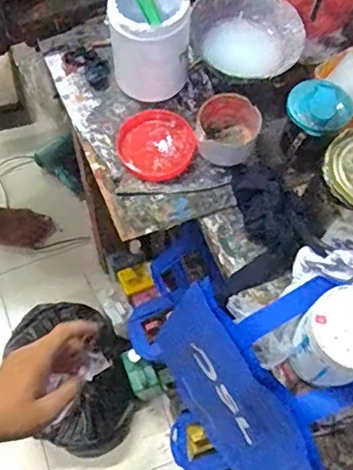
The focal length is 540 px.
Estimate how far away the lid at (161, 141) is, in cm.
72.9
